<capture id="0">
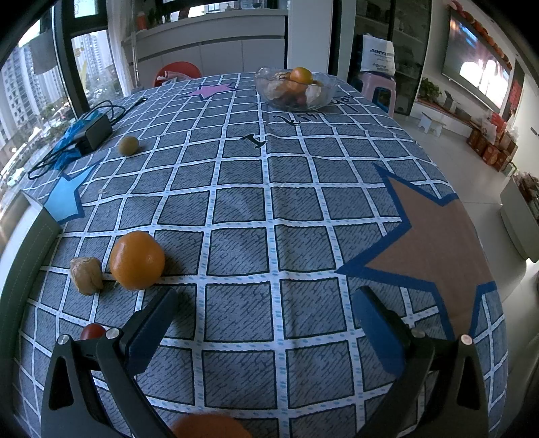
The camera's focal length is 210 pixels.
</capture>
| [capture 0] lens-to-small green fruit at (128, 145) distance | 194 mm. |
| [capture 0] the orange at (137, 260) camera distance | 99 mm. |
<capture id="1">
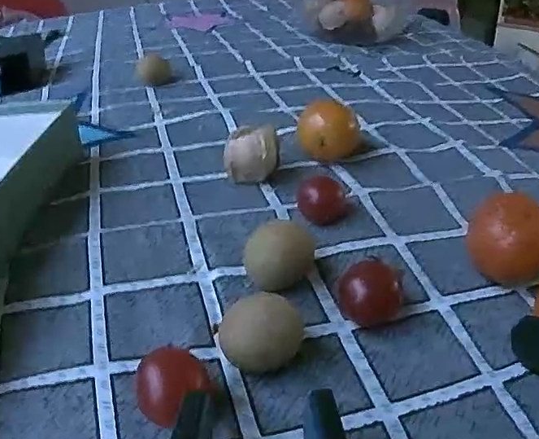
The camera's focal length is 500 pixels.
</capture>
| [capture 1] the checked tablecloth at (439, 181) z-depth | 260 mm. |
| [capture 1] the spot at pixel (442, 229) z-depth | 225 mm. |
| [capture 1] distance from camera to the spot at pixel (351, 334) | 171 mm. |
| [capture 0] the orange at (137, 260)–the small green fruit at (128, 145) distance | 177 mm. |
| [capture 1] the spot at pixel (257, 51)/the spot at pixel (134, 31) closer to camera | The spot at pixel (257, 51). |
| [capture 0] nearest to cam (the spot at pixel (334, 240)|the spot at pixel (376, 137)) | The spot at pixel (334, 240). |
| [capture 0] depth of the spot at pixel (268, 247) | 129 mm. |
